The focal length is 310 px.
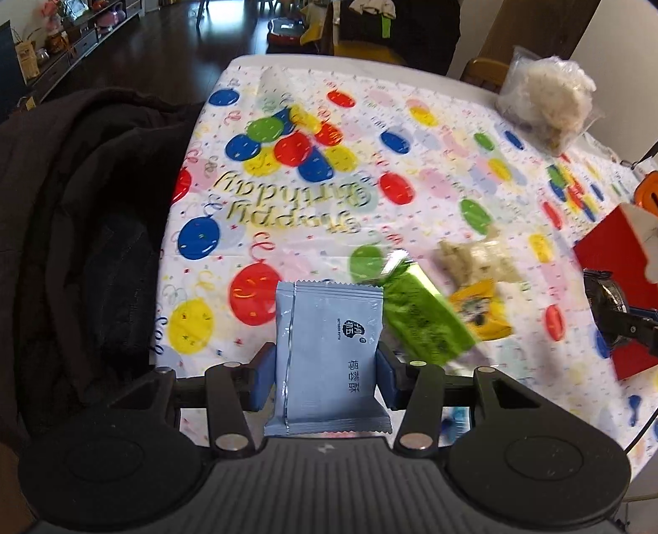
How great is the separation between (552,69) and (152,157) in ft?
2.144

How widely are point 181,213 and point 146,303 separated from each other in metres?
0.219

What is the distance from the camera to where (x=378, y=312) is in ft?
0.485

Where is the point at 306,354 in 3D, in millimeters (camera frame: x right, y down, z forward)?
(-10, 40, 138)

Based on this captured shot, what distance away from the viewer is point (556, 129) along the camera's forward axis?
451 millimetres

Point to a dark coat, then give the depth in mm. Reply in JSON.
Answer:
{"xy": [76, 230], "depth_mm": 219}

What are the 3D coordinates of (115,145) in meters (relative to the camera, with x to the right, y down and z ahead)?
(-0.232, -0.135, 0.266)

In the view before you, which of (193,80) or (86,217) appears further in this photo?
(193,80)

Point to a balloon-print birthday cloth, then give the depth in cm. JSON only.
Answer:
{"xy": [328, 184], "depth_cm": 31.5}

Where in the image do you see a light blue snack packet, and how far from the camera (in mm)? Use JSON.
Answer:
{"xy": [328, 356], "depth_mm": 138}

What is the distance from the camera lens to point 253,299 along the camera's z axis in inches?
9.44

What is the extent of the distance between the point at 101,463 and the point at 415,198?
341 mm

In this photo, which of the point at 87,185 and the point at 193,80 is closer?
the point at 87,185

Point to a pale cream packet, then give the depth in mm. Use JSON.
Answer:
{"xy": [479, 260], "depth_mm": 252}

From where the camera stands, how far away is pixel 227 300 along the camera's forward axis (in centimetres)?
23.5

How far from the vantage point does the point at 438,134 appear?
0.413 metres

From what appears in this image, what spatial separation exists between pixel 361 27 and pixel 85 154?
1838mm

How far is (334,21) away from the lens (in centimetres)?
143.3

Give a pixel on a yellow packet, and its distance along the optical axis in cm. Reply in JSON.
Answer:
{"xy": [481, 308], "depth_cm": 23.7}

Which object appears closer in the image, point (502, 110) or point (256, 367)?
point (256, 367)

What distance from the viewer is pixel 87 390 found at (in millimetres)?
213

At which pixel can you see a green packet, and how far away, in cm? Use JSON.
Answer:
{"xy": [425, 318], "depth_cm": 21.9}

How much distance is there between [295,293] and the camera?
14.9 cm
